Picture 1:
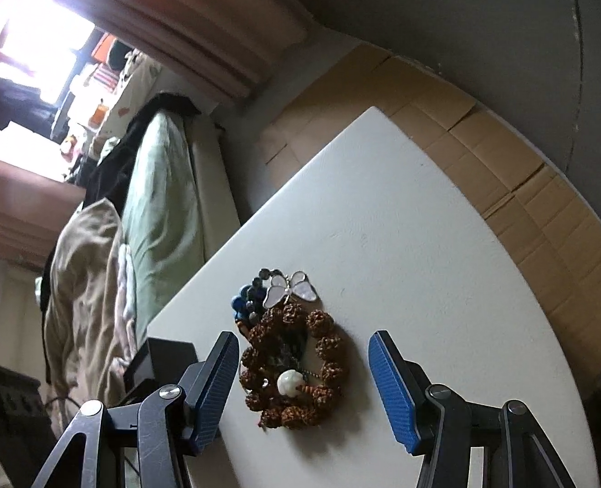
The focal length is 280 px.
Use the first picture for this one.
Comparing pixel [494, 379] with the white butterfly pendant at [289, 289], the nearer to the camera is pixel [494, 379].
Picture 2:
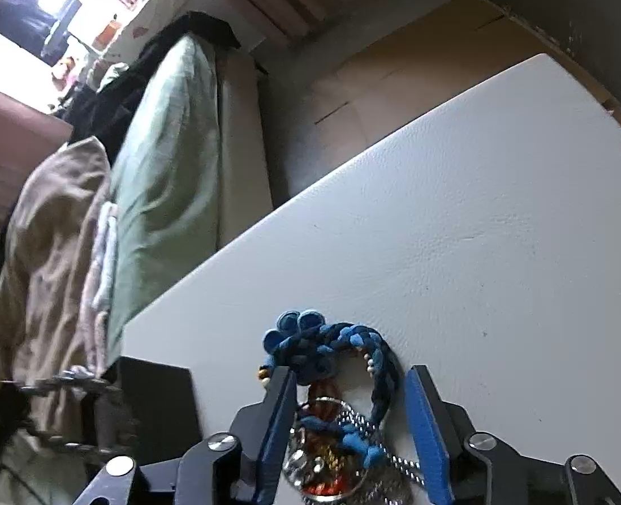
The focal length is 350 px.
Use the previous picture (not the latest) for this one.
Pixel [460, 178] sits 22.5 in from the camera.
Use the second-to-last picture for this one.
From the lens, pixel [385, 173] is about 7.6 in away.
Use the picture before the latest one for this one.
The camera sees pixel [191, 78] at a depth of 45.4 in.
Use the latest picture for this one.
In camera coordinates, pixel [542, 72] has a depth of 5.4 in.
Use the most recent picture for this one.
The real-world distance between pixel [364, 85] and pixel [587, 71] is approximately 24.1 in.
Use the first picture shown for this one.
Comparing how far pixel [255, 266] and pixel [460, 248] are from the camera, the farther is pixel [255, 266].
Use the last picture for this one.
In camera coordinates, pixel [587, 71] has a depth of 19.9 in.
